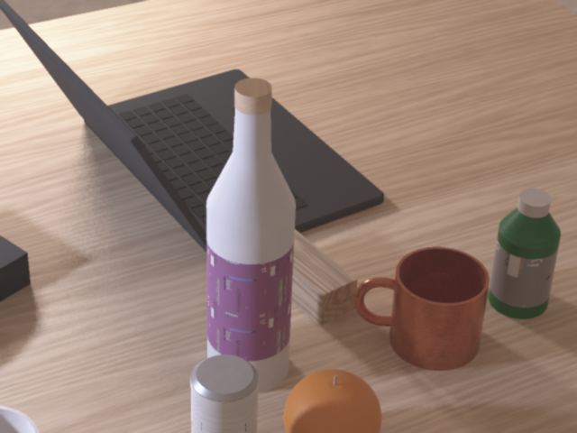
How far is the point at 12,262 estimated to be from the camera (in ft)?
4.386

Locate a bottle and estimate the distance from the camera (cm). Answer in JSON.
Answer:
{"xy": [525, 258], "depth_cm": 130.8}

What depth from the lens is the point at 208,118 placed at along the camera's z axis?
5.272ft

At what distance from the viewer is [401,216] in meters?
1.483

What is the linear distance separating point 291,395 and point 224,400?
4.77 inches

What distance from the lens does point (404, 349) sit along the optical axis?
1291 millimetres

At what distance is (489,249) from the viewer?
1442 mm

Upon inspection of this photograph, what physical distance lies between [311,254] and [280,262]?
0.611ft

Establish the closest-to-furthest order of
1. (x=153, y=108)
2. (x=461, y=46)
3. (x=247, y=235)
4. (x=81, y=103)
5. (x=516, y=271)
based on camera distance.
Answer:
(x=247, y=235)
(x=516, y=271)
(x=81, y=103)
(x=153, y=108)
(x=461, y=46)

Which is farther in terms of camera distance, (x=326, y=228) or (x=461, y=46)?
(x=461, y=46)

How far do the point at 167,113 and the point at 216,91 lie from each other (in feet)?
0.254

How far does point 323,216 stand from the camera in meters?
1.460

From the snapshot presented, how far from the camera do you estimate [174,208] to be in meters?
1.388

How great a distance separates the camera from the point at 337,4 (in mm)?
1876

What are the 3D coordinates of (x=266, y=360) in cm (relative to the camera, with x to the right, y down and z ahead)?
(-2.0, 12.9, 123.5)

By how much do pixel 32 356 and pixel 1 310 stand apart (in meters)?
0.077

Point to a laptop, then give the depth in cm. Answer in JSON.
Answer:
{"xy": [205, 144], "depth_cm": 156.4}

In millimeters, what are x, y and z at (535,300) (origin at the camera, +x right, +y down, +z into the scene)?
(240, 82, 1340)

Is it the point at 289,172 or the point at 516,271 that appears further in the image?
the point at 289,172
